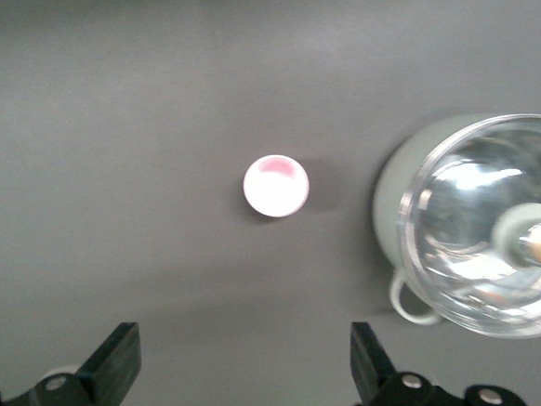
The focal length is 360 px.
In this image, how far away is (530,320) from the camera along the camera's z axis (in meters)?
0.41

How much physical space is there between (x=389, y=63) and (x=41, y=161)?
52.4 cm

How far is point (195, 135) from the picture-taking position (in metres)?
0.52

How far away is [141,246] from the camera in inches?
21.72

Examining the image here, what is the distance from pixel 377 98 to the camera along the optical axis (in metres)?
0.50

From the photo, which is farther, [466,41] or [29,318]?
[29,318]

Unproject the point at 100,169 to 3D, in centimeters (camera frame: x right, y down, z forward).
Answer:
(-25.4, -5.0, 53.2)

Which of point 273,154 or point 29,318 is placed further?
point 29,318

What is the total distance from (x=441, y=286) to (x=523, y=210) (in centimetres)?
12.4

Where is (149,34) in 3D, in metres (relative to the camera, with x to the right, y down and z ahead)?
(-0.168, -0.233, 0.494)

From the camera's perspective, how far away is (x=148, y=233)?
1.797 feet

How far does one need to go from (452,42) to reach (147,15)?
413 millimetres

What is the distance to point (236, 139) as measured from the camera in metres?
0.52

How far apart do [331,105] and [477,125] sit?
0.19 metres

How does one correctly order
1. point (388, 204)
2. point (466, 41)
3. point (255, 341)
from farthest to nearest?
point (255, 341) → point (466, 41) → point (388, 204)

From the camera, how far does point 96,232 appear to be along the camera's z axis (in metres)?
0.55

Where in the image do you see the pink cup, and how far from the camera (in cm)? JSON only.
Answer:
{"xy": [277, 187], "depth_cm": 51.4}

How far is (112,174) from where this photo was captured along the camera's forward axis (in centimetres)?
53.2
